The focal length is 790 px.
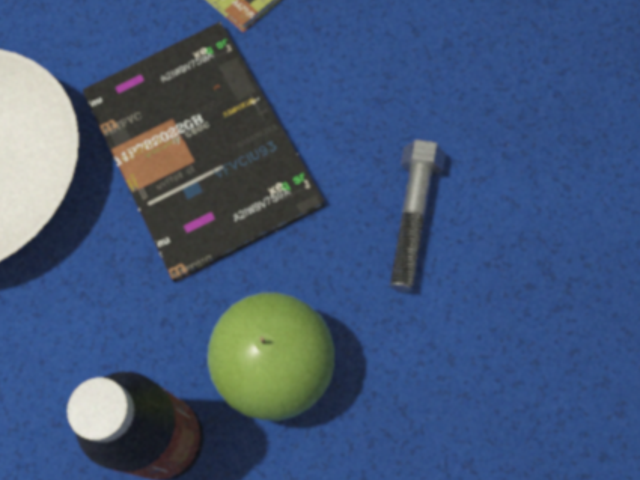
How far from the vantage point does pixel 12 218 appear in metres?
0.568

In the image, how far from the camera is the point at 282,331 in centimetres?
45.7

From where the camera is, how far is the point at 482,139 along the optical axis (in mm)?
572

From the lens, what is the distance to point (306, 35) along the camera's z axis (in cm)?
61.3

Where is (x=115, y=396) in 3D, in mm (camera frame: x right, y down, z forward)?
(-102, 78, 384)

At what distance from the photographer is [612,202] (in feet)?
1.804

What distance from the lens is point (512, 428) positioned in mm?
501

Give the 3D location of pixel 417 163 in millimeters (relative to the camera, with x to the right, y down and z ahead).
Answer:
(67, -53, 547)

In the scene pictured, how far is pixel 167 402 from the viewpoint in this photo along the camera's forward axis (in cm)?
42.5

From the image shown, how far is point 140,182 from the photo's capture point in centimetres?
56.6

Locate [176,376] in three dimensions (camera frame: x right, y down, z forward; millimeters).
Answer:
(-97, 93, 524)

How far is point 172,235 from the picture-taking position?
55.0 cm

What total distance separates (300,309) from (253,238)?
0.320 feet
